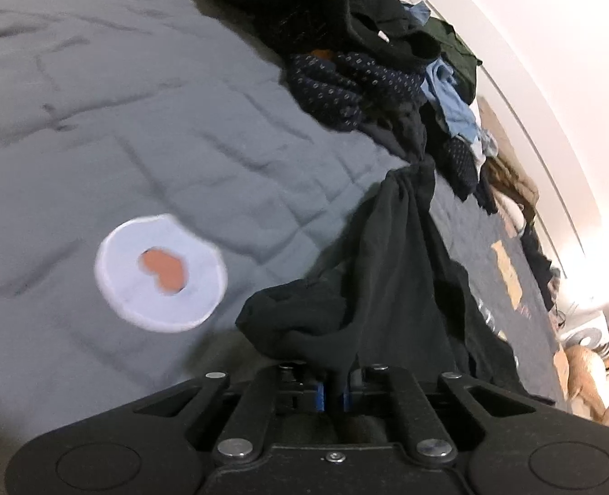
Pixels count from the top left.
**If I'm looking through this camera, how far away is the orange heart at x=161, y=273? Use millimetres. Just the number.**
165

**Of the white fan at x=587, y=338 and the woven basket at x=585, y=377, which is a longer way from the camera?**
white fan

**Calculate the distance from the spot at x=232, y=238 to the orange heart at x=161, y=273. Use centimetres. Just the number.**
5.8

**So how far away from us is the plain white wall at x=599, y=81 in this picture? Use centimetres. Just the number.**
109.1

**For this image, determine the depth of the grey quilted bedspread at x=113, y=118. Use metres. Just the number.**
0.184

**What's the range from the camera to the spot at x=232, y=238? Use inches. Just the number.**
8.4

